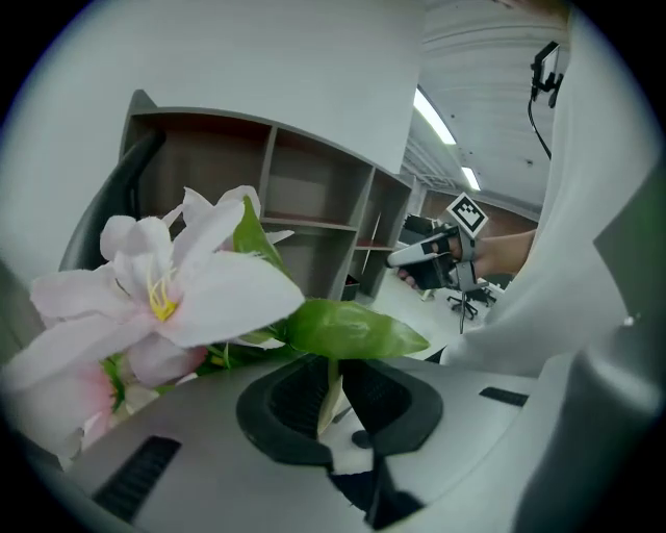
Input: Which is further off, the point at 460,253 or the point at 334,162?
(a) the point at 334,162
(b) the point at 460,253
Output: a
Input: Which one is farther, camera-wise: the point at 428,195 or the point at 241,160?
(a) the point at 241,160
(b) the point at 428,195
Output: b
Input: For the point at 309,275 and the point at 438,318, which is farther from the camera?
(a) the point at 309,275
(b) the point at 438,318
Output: b
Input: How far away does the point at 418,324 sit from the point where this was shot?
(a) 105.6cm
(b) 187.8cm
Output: b
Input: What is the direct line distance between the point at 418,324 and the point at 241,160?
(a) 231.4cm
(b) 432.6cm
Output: a
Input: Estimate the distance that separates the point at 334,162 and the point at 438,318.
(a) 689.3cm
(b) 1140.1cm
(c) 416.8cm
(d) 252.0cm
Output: d
